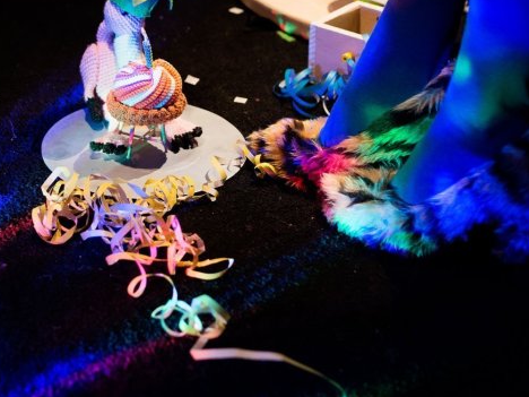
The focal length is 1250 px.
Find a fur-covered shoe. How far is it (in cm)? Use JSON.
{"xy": [353, 149], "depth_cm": 146.8}
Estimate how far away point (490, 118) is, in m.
1.313
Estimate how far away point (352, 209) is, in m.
1.394
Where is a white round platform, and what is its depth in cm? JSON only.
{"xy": [142, 152], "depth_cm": 156.0}
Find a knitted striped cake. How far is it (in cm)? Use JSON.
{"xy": [146, 94], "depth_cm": 146.1}
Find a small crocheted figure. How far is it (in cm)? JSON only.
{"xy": [132, 57], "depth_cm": 149.8}
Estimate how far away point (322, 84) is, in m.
1.681
